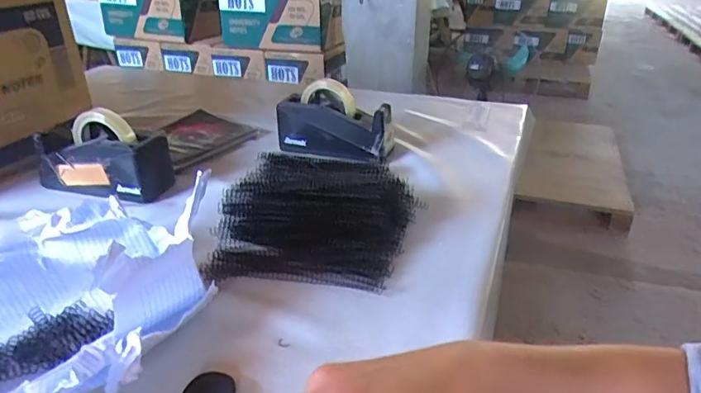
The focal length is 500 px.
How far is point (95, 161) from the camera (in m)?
0.73
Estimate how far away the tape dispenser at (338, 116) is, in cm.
90.8
